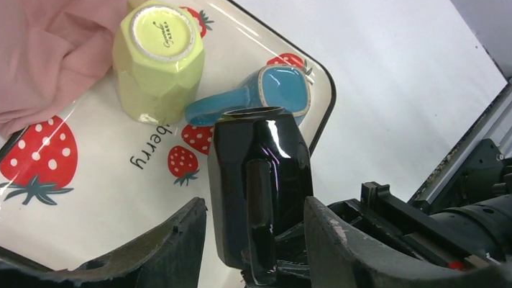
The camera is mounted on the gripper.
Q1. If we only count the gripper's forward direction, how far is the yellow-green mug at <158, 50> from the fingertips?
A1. 5.4 in

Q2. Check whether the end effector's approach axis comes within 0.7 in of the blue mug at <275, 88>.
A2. no

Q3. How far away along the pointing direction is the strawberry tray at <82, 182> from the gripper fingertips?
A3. 3.9 in

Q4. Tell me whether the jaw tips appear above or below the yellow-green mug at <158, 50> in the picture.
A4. below

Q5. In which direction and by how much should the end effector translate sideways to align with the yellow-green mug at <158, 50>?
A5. left: 2.9 in

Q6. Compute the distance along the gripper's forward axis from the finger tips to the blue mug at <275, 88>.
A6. 5.7 in

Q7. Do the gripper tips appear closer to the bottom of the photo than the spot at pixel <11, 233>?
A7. no

